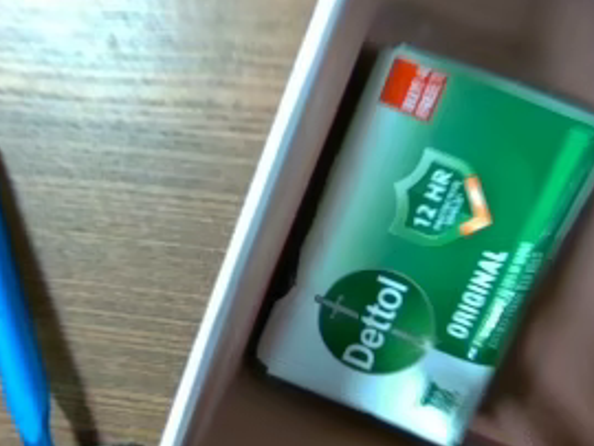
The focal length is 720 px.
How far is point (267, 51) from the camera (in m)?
0.191
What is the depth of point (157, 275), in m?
0.211
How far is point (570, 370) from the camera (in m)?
0.197
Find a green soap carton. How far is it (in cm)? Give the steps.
Pixel: (469, 161)
Edges: (365, 412), (506, 80)
Size in the image = sqrt((506 - 365)^2 + (412 - 80)^2) = 361 px
Actual size: about 8.4 cm
Distance = focal length * actual size / size in the image = 720 * 8.4 / 361 = 16.8 cm
